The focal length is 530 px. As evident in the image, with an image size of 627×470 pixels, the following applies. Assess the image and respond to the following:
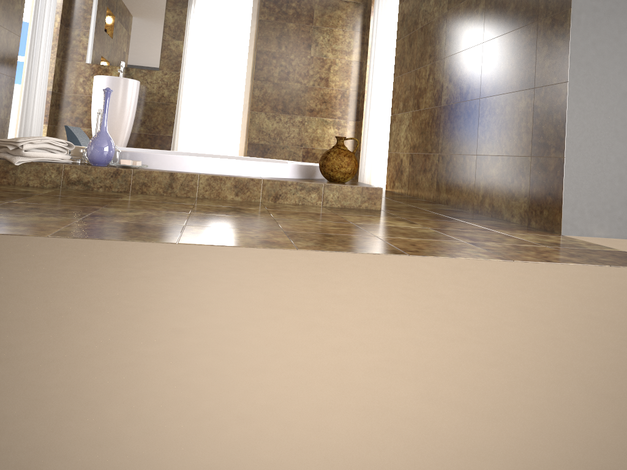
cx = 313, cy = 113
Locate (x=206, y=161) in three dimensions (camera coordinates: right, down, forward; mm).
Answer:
(-589, 266, 2902)

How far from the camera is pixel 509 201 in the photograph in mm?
2889

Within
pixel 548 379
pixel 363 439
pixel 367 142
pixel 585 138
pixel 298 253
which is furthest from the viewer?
pixel 367 142

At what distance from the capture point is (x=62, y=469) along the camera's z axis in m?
0.43

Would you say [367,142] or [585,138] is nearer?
[585,138]

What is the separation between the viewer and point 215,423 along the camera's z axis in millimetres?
519

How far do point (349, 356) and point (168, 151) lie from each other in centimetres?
397

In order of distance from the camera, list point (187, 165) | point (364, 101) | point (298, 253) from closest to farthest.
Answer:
point (298, 253), point (187, 165), point (364, 101)

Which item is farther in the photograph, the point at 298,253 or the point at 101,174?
the point at 101,174

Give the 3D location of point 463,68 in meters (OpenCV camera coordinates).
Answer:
(1.02, -0.30, 3.61)

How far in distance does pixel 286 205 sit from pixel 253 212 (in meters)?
0.42

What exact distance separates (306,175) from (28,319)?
2.53 m

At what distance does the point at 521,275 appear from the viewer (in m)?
1.40

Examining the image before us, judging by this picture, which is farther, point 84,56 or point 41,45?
point 84,56

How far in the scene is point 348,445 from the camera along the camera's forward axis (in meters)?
0.50

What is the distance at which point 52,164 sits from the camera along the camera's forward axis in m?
2.65

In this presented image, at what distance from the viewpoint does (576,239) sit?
2.30 metres

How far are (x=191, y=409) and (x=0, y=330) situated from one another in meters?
0.34

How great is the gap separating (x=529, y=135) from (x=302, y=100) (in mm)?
3623

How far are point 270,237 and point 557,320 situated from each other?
2.98ft

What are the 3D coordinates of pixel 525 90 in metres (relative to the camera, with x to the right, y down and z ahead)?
(1.14, -0.12, 2.84)

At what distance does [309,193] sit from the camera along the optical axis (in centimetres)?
286

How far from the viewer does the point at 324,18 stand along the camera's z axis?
625cm
